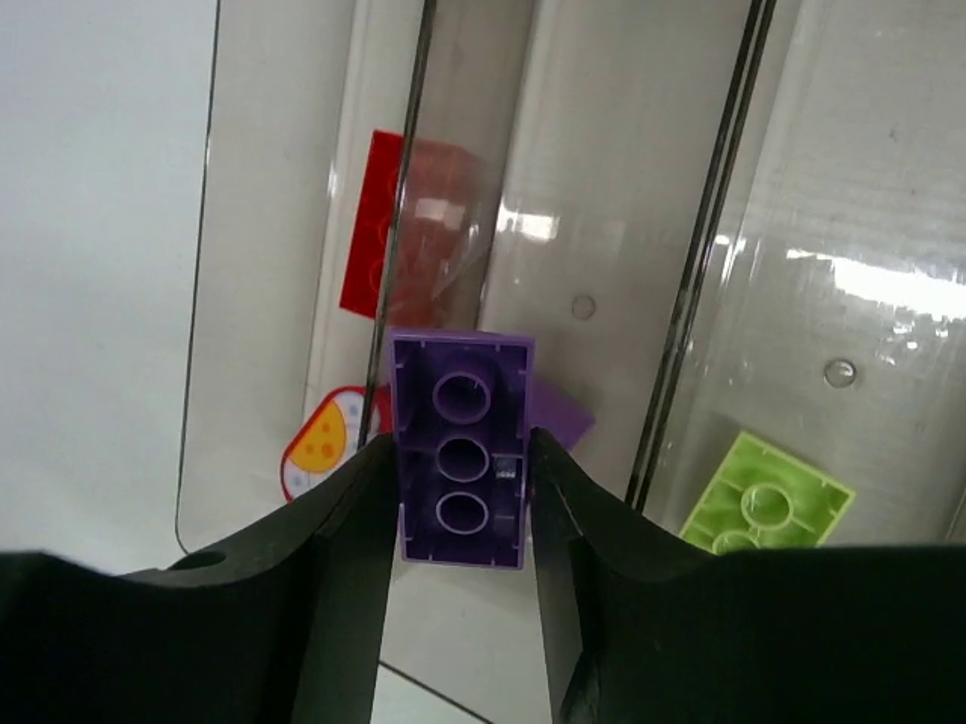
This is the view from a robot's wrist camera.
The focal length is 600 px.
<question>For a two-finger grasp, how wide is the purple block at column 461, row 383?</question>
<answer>Around 29 millimetres across.</answer>
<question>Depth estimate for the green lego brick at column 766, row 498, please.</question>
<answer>Somewhere near 163 millimetres.</answer>
